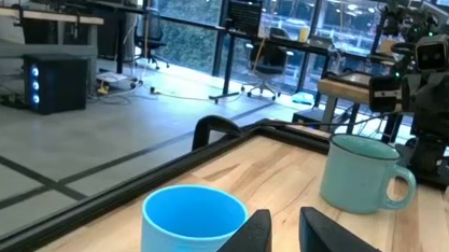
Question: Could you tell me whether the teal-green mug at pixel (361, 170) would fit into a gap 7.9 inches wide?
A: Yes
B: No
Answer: A

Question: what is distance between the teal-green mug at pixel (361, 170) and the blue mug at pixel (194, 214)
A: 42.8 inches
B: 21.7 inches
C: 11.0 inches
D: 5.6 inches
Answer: C

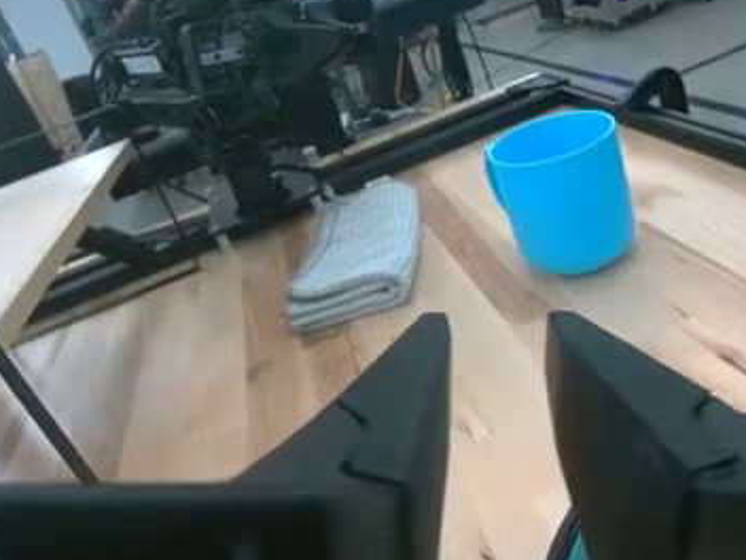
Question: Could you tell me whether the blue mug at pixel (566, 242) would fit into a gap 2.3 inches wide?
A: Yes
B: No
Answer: B

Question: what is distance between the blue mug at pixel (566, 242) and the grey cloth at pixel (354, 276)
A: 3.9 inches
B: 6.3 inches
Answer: B

